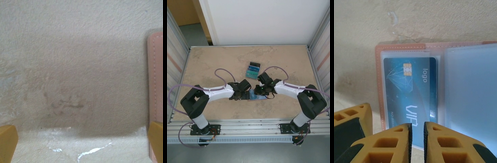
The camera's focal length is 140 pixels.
**Question:** How distant is the blue card at x=411, y=90 from the gripper fingertips? Reply in plain English.
**Answer:** Around 40 millimeters, I'd say.

